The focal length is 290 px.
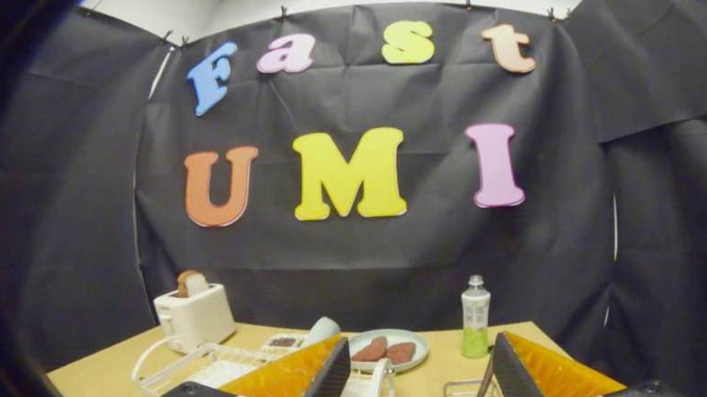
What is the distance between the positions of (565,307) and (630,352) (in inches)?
12.80

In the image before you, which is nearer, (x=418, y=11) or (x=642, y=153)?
(x=642, y=153)

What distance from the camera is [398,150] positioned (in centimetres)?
91.3

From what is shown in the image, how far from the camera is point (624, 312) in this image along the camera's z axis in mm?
565

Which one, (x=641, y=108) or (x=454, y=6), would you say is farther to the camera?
(x=454, y=6)

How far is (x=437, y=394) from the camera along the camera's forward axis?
0.385 metres

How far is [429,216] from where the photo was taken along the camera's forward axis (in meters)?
0.870

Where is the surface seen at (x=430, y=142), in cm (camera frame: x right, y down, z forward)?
(23.9, -21.0, 90.1)

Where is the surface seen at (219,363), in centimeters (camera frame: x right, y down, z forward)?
(-33.2, 39.6, 49.9)

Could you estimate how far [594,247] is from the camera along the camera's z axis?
2.364 ft

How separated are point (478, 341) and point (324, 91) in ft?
3.170

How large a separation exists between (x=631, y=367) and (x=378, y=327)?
88.8cm

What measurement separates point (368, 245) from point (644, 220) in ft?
2.870

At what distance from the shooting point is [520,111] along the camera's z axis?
2.731ft

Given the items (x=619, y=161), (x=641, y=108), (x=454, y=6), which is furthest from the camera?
(x=454, y=6)

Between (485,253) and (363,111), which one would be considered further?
(363,111)

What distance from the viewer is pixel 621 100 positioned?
1.962ft

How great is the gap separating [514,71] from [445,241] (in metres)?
0.757

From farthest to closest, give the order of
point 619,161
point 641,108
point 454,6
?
1. point 454,6
2. point 619,161
3. point 641,108

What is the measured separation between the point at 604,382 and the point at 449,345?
2.095 feet

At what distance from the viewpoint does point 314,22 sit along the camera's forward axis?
995mm

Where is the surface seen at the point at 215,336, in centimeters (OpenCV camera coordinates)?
(-40.1, 39.7, 63.6)

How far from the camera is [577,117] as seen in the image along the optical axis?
0.781 meters
